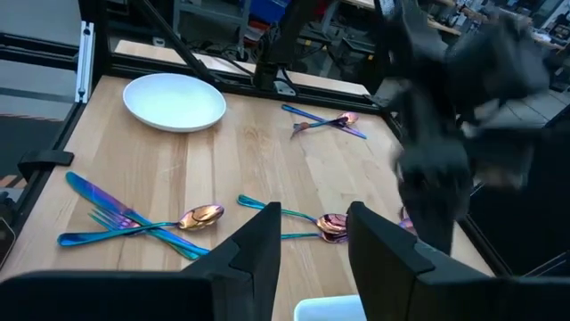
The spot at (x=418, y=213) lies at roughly 0.279 m from the camera.
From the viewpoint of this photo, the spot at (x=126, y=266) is 0.348 m away.
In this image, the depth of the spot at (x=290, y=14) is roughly 0.576 m.
